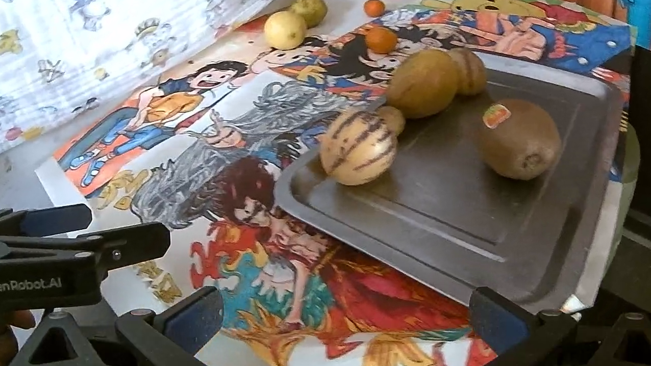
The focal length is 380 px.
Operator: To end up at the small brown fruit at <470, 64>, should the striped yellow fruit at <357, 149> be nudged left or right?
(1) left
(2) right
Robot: 2
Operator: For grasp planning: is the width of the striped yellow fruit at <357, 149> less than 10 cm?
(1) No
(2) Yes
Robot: 2
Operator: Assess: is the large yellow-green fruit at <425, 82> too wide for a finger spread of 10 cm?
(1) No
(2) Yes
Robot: 1
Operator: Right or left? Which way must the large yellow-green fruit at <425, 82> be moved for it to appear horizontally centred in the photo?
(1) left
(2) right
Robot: 1
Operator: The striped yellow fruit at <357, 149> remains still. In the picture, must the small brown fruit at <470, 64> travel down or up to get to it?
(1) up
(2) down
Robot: 2
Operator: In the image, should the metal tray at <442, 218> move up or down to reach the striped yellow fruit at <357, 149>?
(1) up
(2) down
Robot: 1
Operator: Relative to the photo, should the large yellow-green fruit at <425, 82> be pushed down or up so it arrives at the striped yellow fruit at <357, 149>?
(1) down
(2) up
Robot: 1
